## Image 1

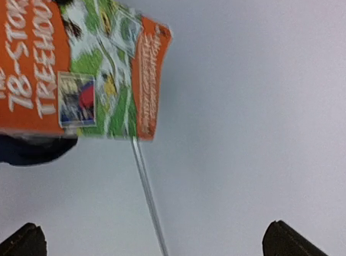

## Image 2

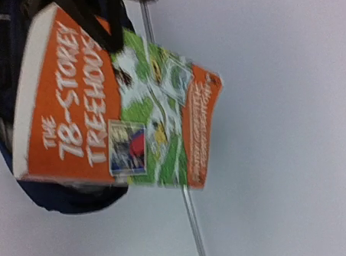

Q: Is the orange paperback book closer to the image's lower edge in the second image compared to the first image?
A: yes
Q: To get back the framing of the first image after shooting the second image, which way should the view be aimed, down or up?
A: down
